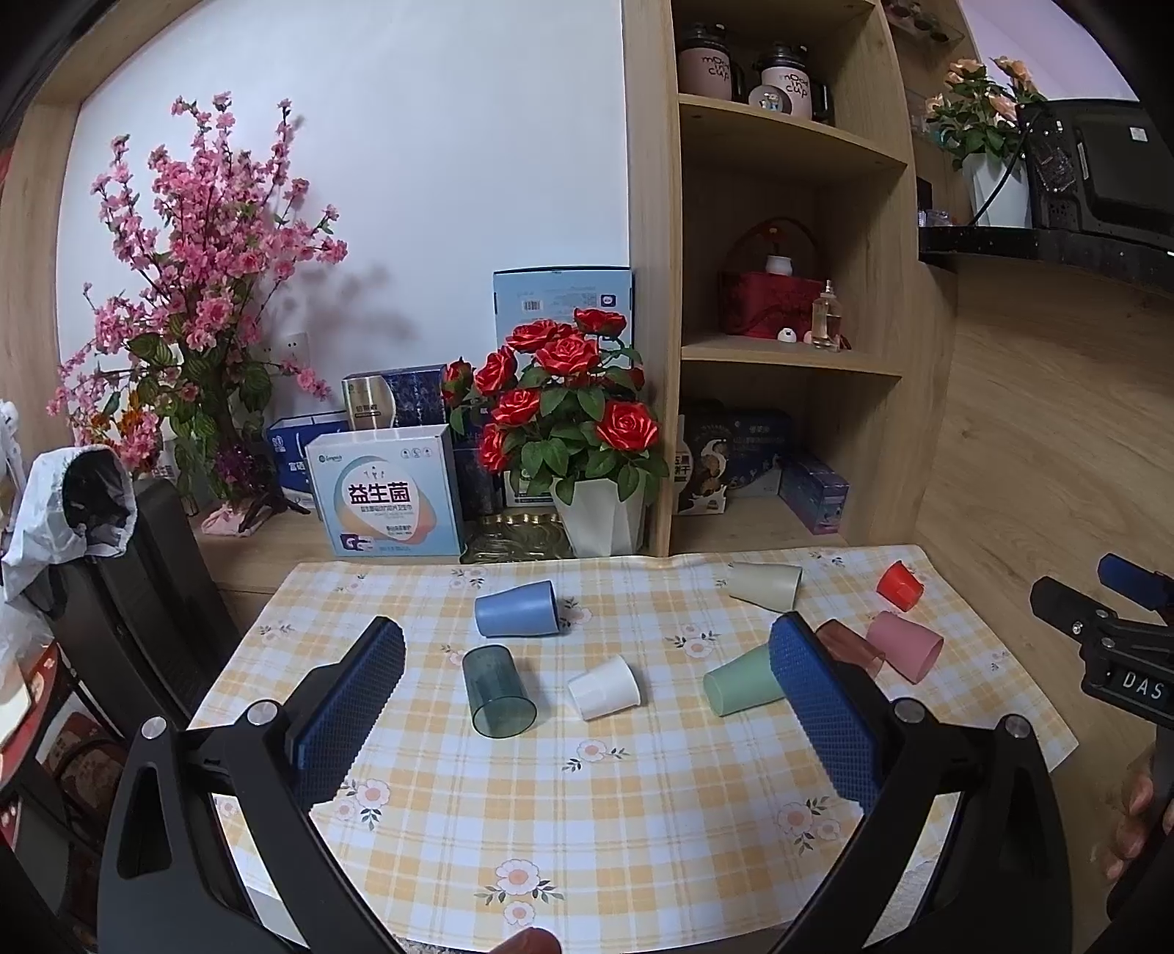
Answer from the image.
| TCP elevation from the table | 34.1 cm |
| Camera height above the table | 42.8 cm |
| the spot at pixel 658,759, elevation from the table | 0.0 cm |
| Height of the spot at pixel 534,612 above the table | 5.2 cm |
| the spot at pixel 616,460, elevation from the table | 20.0 cm |
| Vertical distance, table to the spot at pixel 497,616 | 4.4 cm |
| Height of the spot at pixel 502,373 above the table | 31.8 cm |
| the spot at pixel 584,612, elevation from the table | 0.0 cm |
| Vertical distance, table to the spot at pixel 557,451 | 23.0 cm |
